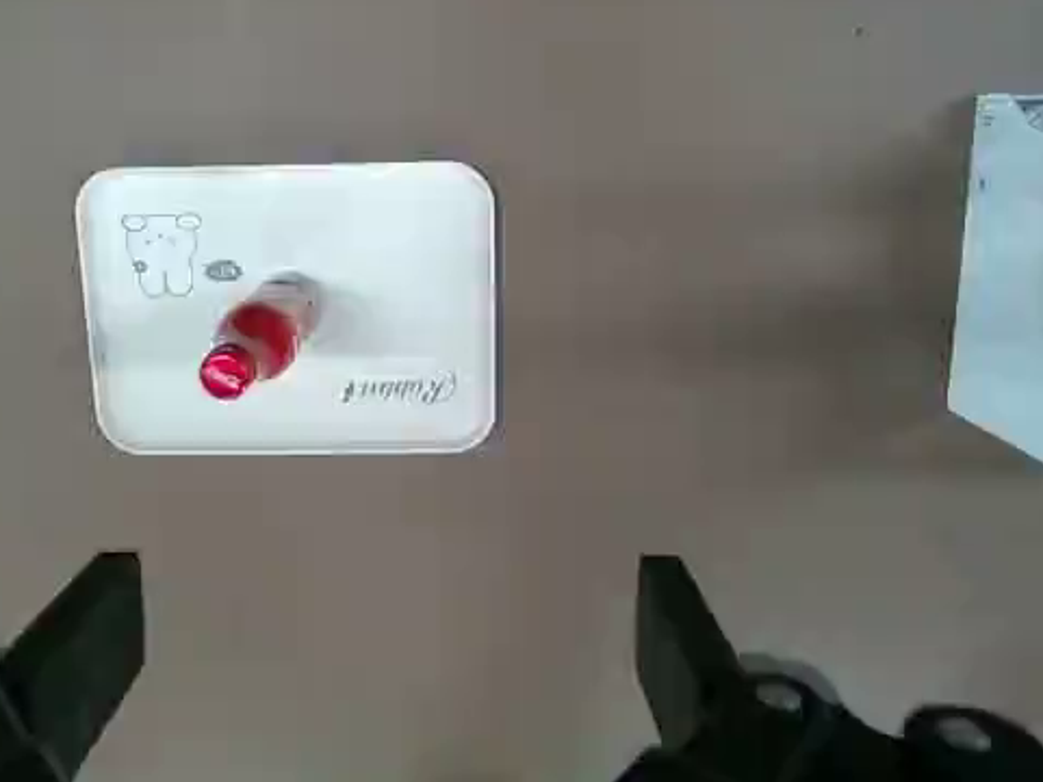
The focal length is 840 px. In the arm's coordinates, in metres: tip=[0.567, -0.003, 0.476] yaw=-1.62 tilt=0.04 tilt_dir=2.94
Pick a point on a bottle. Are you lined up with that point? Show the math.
Bottle: at (269, 326)
Going straight down, the gripper lands at: (443, 258)
Offset right in the image ≈ -0.102 m
Offset up in the image ≈ -0.025 m
Image right, in the arm's axes = (cos(yaw), sin(yaw)) = (cos(-1.62), sin(-1.62)) = (-0.049, -0.999)
Image up, in the arm's axes = (-sin(yaw), cos(yaw)) = (0.999, -0.049)
Move = offset right * image right + offset up * image up = -0.102 * (-0.049, -0.999) + (-0.025) * (0.999, -0.049) = (-0.020, 0.103) m
Goal = tip + move = (0.567, -0.003) + (-0.020, 0.103) = (0.547, 0.100) m
Distance to move = sqrt((-0.020)^2 + 0.103^2) = 0.105 m
Lined up (within 0.02 m)? 0.105 >= 0.02, so no
